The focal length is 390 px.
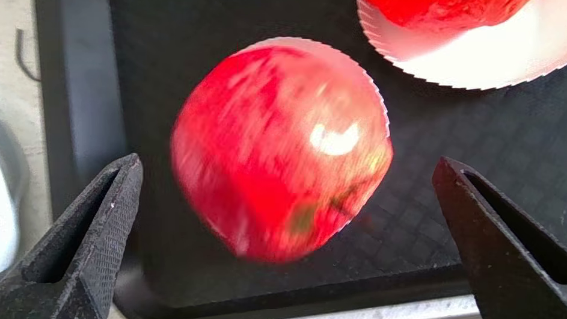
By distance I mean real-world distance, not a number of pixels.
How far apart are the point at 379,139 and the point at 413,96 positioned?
0.194 feet

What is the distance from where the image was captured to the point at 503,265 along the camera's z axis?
88mm

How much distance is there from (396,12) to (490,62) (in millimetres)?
46

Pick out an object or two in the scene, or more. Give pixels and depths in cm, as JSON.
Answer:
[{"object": "black tray", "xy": [76, 82], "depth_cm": 23.3}, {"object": "glossy red apple", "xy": [281, 148], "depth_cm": 12.2}]

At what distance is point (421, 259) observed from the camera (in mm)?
176

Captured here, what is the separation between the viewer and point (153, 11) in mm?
251

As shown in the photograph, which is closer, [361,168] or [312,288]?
[361,168]

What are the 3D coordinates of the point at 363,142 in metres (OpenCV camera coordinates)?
(0.026, -0.005, 0.132)

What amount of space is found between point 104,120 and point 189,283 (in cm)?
11.4

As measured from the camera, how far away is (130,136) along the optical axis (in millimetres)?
243

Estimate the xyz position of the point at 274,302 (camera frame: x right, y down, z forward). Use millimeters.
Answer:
(-5, 71, 190)

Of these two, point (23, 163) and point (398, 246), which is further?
point (23, 163)

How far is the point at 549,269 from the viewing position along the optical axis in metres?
0.085

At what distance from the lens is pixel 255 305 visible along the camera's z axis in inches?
7.62

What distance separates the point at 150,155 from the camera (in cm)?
23.5

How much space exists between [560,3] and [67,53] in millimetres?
255

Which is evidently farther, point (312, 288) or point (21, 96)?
point (21, 96)

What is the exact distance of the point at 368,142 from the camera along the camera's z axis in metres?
0.134
